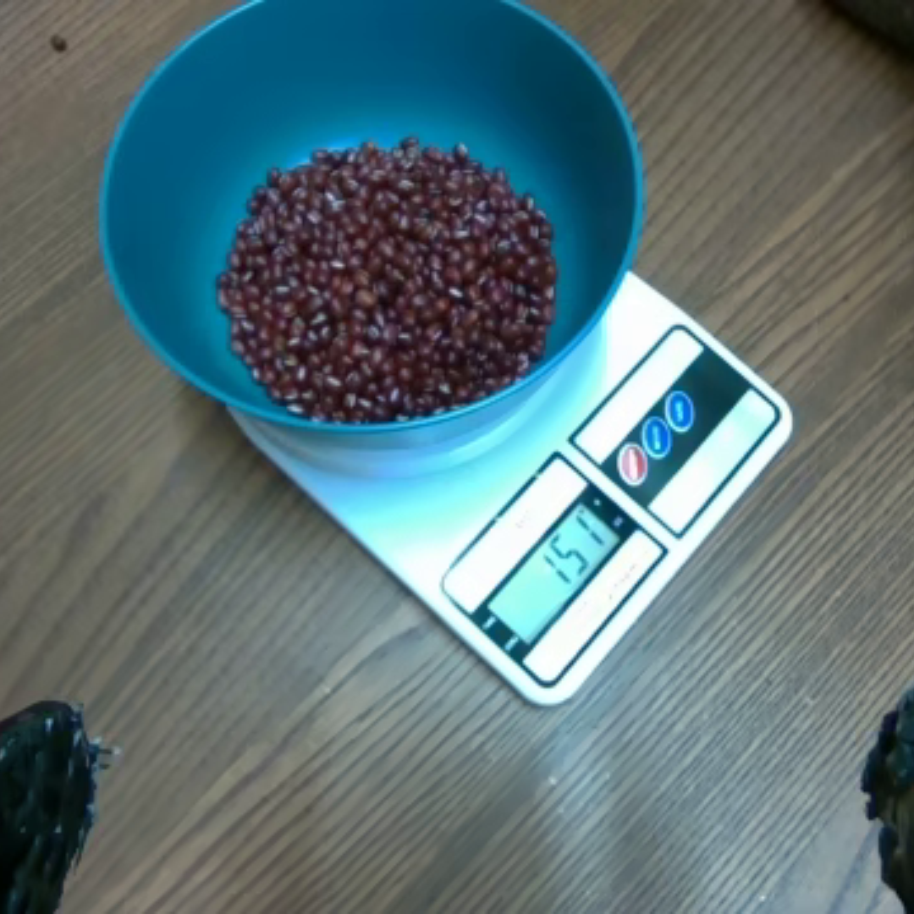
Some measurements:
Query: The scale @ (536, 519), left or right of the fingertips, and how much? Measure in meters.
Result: 0.013 m right
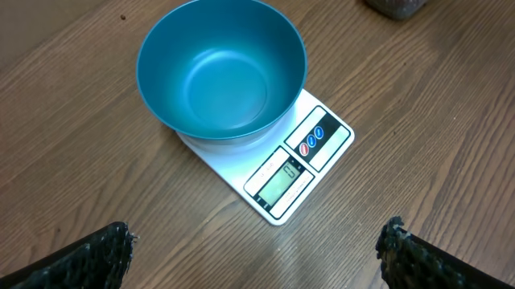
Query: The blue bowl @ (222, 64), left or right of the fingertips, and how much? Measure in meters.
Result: 0.045 m left
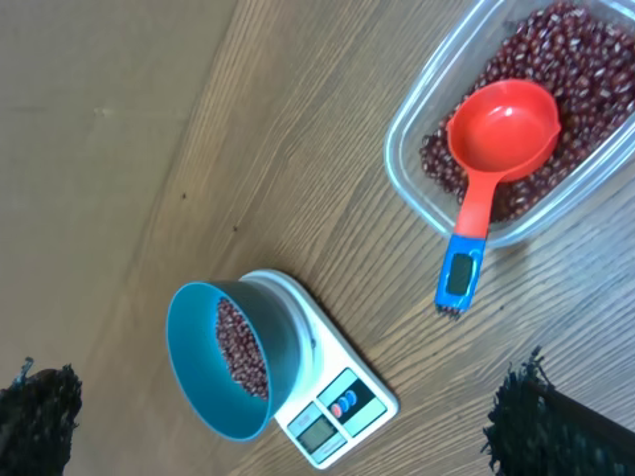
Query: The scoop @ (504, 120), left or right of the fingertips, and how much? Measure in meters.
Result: 0.142 m right
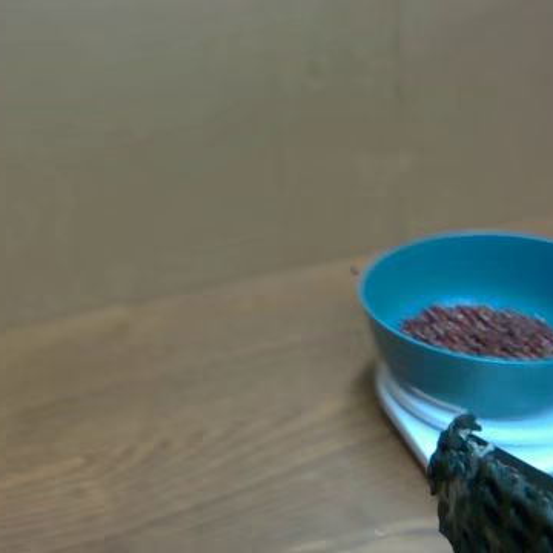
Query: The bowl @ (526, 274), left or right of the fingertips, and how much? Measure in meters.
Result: 0.250 m right
